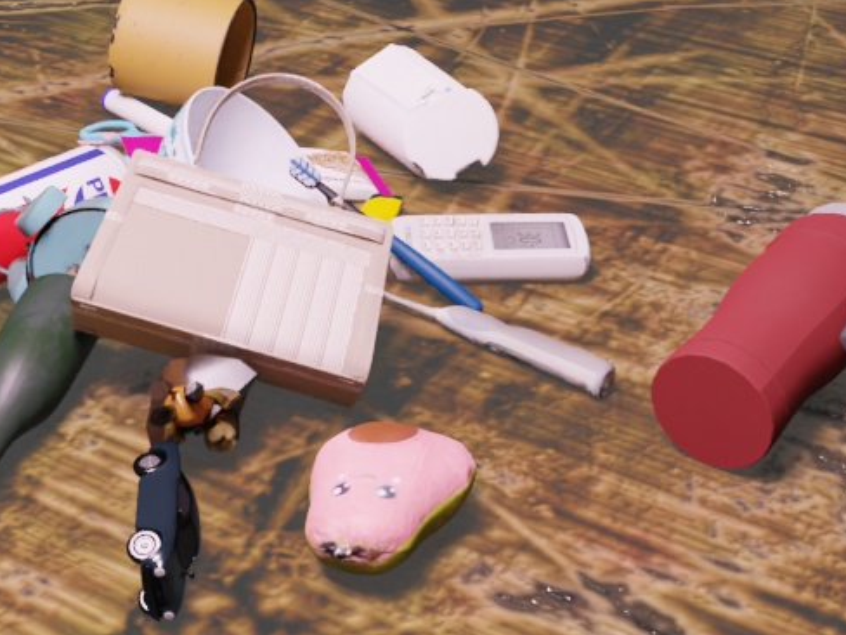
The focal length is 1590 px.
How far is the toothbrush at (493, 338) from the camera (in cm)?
101.3
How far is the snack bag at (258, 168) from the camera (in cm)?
116.9
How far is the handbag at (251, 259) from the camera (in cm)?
97.3
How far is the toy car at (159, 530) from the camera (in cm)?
83.8
